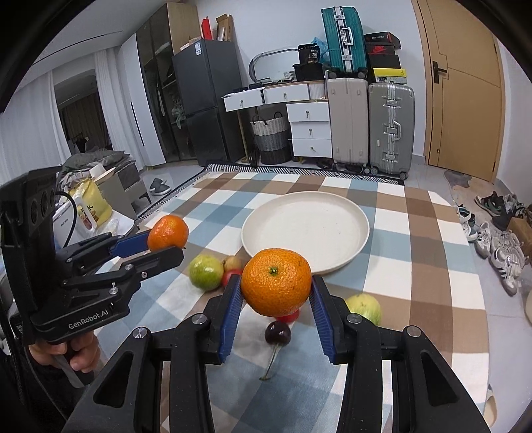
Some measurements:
Input: Suppose the small green fruit seen at (205, 269) and the orange seen at (276, 281) were shifted, keeping their distances from the camera, so it looked straight through both. Which would be in front, the orange seen at (276, 281) or the small green fruit seen at (205, 269)?
Output: the orange
Input: If the camera moved only as far as the brownish-yellow small fruit seen at (231, 263) is away, would it still fall short of the orange seen at (276, 281)?
Output: no
